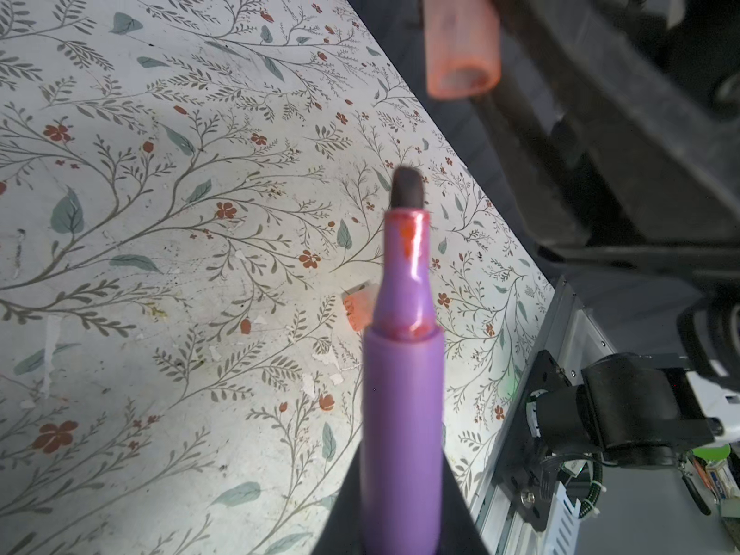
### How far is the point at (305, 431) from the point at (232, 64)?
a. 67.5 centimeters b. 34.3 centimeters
b

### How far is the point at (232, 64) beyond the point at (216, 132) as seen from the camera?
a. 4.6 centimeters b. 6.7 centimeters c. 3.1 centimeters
a

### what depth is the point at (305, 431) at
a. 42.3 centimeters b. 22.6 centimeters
b

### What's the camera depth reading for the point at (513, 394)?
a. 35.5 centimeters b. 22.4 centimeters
a

